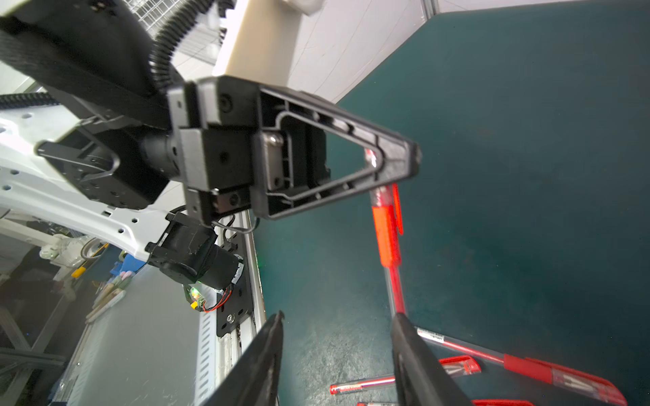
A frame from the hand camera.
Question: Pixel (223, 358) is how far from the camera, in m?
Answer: Approximately 0.335 m.

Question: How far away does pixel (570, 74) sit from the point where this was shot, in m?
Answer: Its depth is about 0.321 m.

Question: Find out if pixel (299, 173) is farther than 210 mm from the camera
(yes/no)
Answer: No

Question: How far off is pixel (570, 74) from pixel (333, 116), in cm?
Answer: They're about 41.5 cm apart.

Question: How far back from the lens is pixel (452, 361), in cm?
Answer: Its depth is about 20.9 cm.

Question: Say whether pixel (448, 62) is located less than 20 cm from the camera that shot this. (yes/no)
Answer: No

